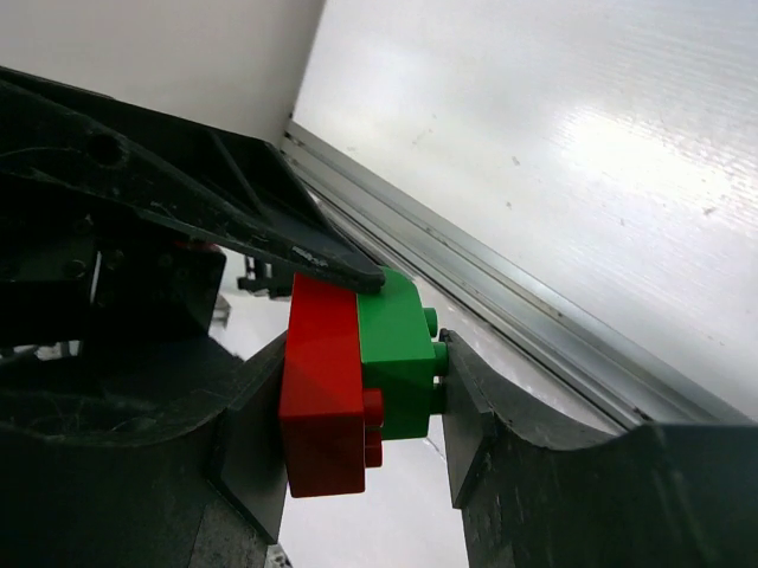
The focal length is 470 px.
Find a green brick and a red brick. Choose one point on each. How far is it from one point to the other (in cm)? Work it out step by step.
Green brick: pixel (393, 367), depth ≈ 11.5 cm
Red brick: pixel (321, 401), depth ≈ 10.2 cm
Gap across the image ≈ 1.7 cm
Depth gap = 11.5 - 10.2 = 1.3 cm
Total distance = √(gap across the image² + depth gap²) = √(1.7² + 1.3²) = 2.1 cm
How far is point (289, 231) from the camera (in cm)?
13.7
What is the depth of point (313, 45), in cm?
66.7
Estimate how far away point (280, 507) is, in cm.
11.2
